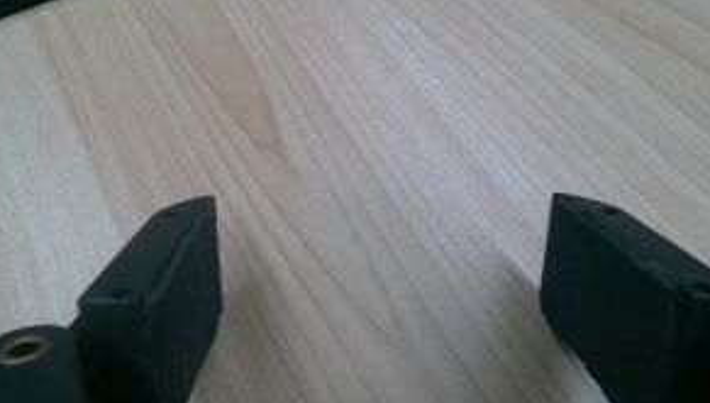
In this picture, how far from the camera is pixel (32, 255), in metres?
0.108 m
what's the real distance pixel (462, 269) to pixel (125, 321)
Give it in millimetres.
69 mm
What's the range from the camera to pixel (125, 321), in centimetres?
6.1 cm
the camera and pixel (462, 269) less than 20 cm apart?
yes
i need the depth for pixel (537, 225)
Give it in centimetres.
11.6 cm
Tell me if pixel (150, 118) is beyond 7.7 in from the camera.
no
